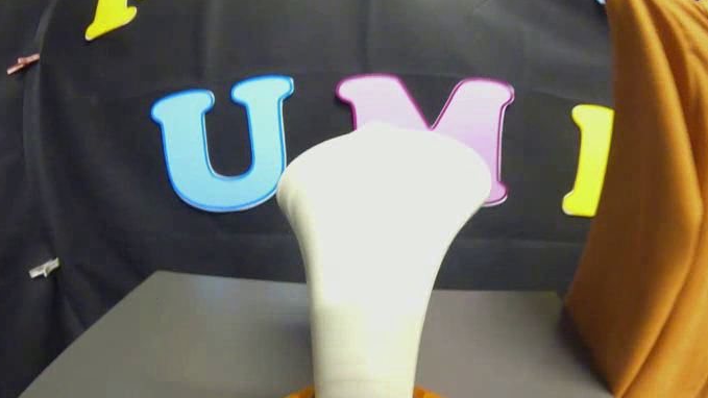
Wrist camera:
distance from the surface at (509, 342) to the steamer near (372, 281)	235mm
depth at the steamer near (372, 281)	109mm
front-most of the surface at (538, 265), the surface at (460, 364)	the surface at (460, 364)
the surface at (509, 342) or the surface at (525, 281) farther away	the surface at (525, 281)
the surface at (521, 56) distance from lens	617mm
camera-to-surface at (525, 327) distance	276mm
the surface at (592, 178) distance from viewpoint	676mm
